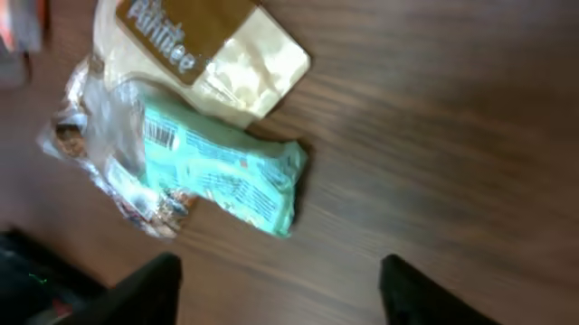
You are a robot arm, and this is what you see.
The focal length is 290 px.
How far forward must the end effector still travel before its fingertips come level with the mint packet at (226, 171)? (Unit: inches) Around 4.0 inches
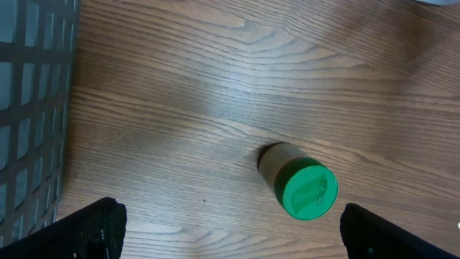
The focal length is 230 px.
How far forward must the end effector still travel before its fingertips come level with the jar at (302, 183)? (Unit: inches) Around 5.0 inches
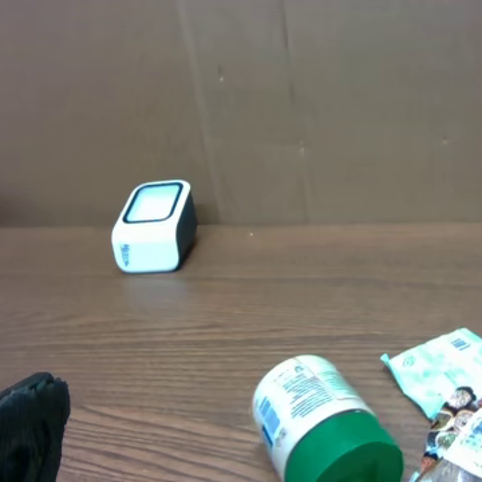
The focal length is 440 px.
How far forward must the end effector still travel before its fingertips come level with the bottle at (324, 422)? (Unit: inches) Around 3.9 inches
